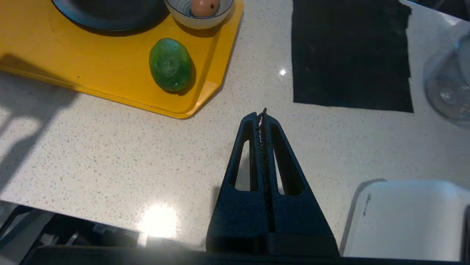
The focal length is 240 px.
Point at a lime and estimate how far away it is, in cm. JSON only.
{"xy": [170, 64], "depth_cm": 33.4}
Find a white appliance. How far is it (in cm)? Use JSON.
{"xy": [407, 221], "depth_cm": 26.3}
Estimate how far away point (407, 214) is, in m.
0.267
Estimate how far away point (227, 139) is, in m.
0.380
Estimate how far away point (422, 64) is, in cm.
49.2
